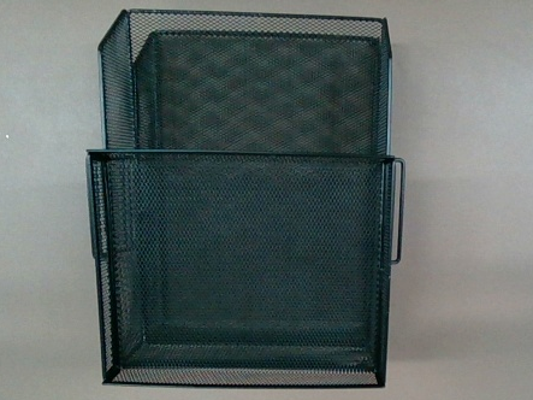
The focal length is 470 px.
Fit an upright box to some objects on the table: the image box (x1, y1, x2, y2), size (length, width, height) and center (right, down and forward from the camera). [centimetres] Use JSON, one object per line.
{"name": "black metal mesh basket", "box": [88, 11, 404, 387], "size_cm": [35.3, 26.0, 14.0], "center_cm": [-1.1, -0.7, 46.4]}

